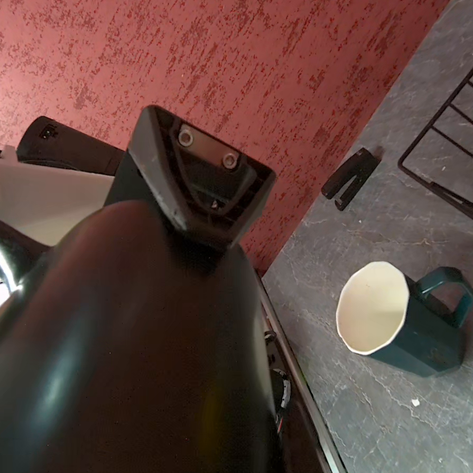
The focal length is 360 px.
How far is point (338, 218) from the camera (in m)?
0.63
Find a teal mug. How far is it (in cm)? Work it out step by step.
Location: (388, 302)
Edges: (338, 303), (461, 326)
Size in the image = √((461 − 338)² + (326 − 303)²) = 125 px
Physical size ≈ 11.7 cm
Depth = focal length × physical size / size in the image = 360 × 11.7 / 125 = 33.7 cm
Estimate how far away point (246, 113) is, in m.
0.69
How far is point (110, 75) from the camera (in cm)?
60.9
